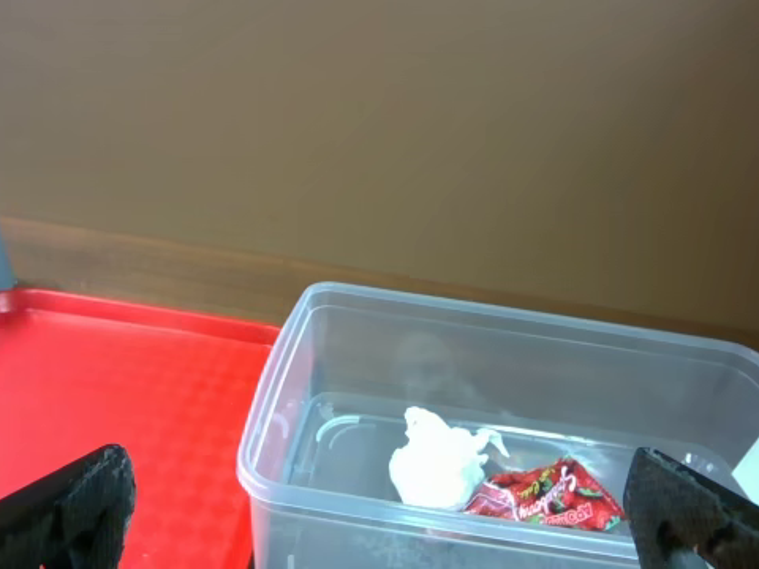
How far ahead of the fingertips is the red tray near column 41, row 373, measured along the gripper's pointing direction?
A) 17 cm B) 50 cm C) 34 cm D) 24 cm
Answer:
D)
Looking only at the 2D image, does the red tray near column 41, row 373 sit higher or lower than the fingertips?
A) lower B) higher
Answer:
B)
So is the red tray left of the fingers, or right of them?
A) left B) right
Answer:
A)
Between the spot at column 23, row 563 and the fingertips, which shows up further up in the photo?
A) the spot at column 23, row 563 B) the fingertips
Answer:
B)
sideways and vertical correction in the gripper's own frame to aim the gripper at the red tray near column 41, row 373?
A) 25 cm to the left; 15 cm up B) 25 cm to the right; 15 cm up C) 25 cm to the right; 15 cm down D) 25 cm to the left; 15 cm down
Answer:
D)
